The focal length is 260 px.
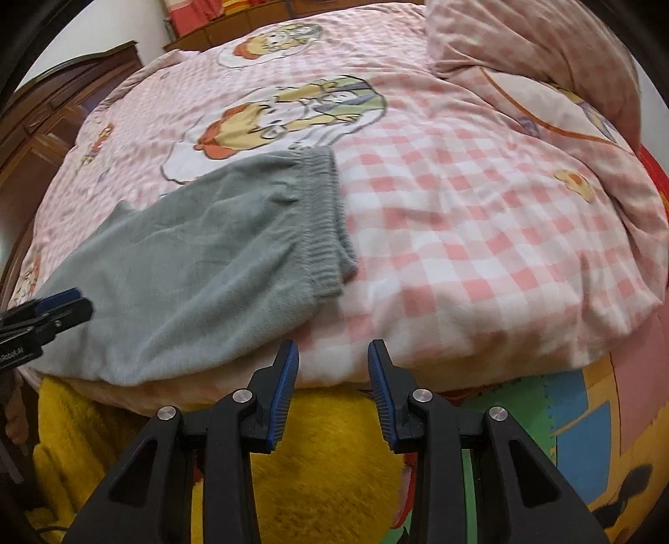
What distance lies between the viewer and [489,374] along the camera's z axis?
155 mm

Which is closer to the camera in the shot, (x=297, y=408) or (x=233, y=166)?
(x=297, y=408)

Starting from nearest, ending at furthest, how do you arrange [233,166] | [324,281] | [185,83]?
[324,281], [233,166], [185,83]

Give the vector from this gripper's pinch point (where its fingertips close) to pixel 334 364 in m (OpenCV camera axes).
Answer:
(-0.002, 0.010, 0.011)

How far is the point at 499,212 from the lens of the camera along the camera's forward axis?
16.4cm

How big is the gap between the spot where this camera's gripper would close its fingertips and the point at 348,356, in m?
0.01

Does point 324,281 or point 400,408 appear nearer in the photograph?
point 400,408

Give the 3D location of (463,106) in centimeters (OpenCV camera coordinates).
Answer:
(16.6, -22.9, 24.8)

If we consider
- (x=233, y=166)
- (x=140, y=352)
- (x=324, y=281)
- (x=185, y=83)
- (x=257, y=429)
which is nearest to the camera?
(x=257, y=429)

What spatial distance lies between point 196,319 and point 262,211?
0.09m

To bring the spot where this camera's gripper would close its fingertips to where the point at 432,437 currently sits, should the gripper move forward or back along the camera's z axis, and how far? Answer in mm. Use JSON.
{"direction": "back", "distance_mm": 71}

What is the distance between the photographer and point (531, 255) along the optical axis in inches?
5.48

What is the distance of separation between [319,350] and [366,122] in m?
0.24

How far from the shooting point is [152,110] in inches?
20.20

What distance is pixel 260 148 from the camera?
0.25 meters

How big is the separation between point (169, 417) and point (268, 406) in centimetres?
3.4

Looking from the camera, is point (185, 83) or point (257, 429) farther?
point (185, 83)

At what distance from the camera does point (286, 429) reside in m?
0.13

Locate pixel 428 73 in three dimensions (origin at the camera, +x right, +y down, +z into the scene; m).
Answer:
(0.152, -0.343, 0.298)

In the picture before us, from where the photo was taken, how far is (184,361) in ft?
0.46

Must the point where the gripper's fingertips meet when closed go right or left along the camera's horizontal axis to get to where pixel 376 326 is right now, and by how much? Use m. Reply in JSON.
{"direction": "right", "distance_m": 0.021}

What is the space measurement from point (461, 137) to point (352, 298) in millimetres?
210

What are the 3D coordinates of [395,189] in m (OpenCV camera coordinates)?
(0.044, -0.068, 0.179)

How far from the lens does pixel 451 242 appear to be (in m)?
0.16

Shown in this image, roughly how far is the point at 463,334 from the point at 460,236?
7.0 cm

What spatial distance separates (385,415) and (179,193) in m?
0.24

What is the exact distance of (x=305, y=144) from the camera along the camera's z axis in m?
0.23
